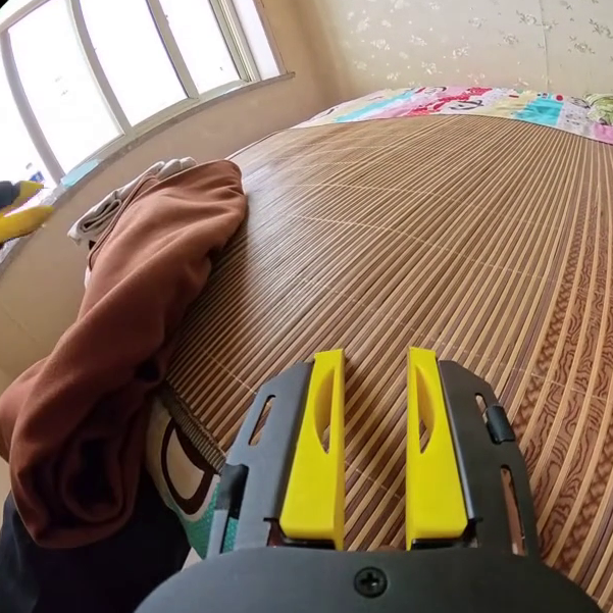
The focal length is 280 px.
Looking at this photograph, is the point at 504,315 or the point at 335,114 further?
the point at 335,114

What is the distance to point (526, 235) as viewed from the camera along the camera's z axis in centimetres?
18.6

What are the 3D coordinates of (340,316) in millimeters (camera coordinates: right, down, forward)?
(23, 7, 195)

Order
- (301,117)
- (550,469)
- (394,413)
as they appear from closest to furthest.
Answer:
(550,469) → (394,413) → (301,117)

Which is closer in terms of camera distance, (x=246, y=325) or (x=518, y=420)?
(x=518, y=420)

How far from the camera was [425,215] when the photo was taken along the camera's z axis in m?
0.251

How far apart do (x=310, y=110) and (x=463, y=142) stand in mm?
1581

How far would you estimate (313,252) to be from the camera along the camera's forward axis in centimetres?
26.9

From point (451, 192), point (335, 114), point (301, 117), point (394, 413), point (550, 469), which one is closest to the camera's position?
point (550, 469)

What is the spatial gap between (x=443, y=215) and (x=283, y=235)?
0.561 feet

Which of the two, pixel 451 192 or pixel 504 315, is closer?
pixel 504 315

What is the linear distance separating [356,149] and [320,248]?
343 millimetres

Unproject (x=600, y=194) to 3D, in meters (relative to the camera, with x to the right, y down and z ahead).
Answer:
(0.313, -0.151, 0.195)

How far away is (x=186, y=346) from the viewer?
0.248m

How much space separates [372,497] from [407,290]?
0.135 meters

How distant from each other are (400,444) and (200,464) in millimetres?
128

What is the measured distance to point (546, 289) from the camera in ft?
0.476

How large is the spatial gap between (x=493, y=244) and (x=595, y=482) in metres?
0.184

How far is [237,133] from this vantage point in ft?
4.691

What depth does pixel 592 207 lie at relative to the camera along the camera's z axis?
184 millimetres

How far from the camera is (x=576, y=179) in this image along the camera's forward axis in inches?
8.98

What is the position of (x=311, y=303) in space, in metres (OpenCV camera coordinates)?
(0.004, -0.002, 0.217)

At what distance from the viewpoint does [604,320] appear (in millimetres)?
109
